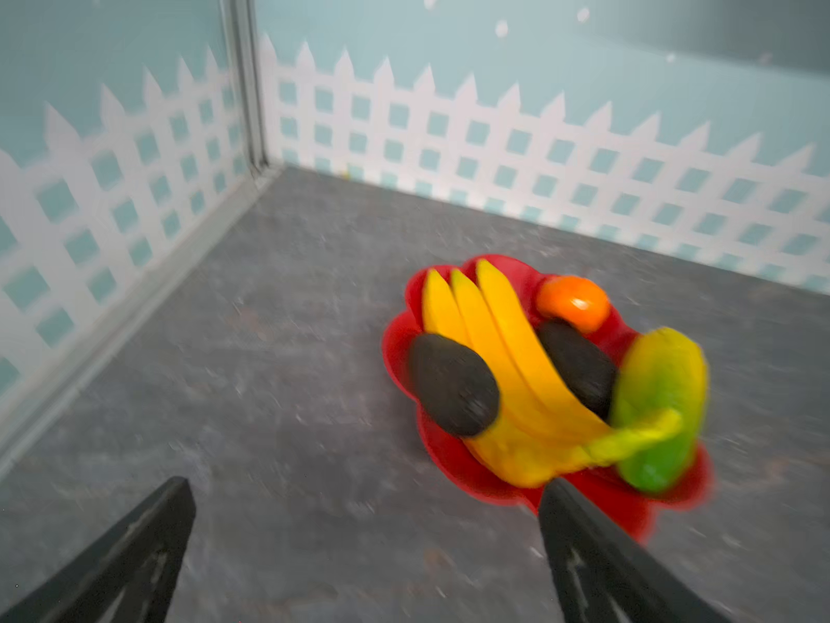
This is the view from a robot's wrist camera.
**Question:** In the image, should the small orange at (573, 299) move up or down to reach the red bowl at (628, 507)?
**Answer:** Down.

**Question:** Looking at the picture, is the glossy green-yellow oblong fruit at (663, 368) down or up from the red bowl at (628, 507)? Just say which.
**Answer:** Up.

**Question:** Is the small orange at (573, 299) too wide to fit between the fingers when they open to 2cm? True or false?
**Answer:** True.

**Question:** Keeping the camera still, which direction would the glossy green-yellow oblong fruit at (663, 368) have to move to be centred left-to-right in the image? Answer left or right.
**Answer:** Left.

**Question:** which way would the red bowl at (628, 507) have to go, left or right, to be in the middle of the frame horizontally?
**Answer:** Left.

